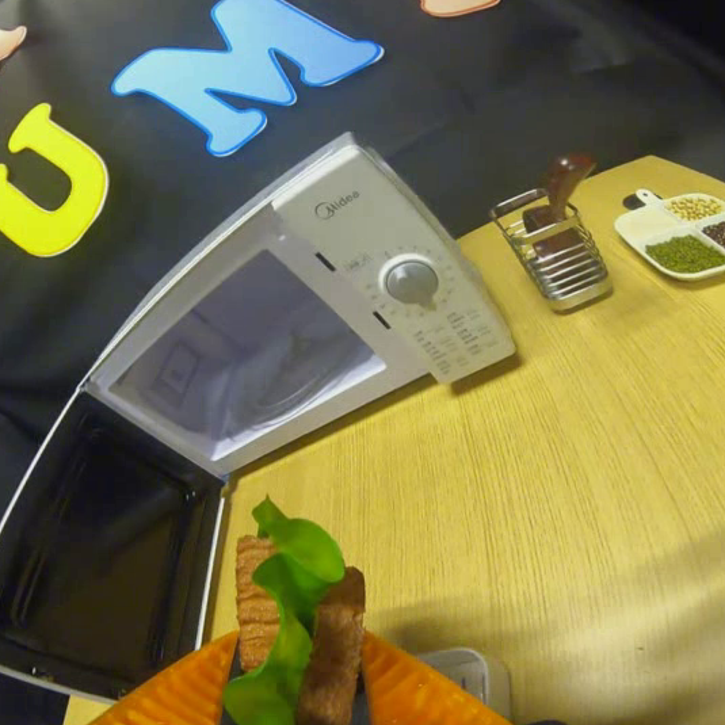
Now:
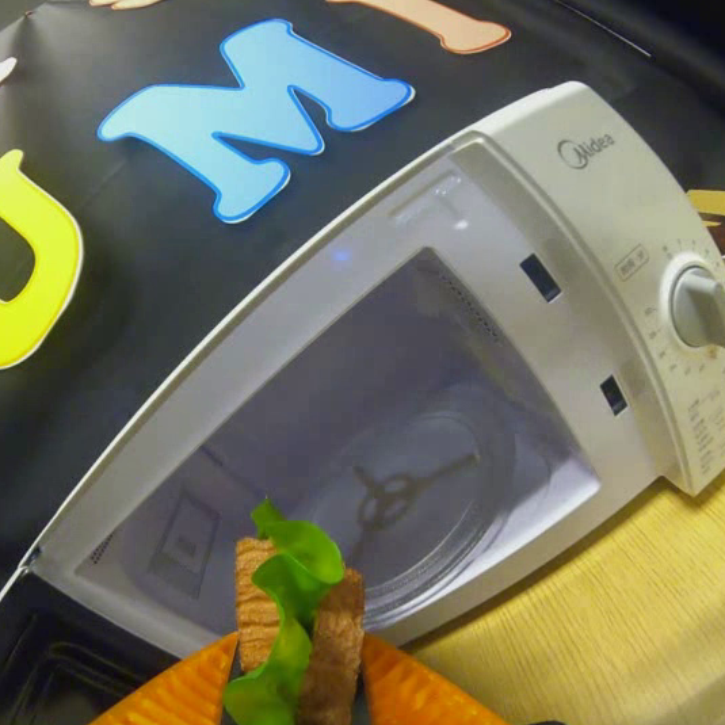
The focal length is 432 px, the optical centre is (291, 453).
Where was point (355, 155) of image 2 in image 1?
[322, 106]
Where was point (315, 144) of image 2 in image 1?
[288, 97]
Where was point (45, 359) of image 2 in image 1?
[83, 248]
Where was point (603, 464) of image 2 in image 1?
[386, 356]
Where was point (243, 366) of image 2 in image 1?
[185, 304]
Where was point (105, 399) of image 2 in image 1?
[128, 277]
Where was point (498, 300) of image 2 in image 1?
[305, 273]
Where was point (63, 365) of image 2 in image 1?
[97, 251]
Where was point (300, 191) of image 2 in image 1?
[274, 134]
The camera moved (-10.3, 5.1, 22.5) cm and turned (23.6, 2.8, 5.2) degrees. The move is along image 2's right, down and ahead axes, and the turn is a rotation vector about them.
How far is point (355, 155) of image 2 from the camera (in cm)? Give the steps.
Match in image 1: (322, 106)
Lens distortion: too large to triangulate
Depth ≈ 39.3 cm
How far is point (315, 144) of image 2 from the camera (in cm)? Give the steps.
Match in image 1: (288, 97)
Lens distortion: too large to triangulate
Depth ≈ 39.0 cm
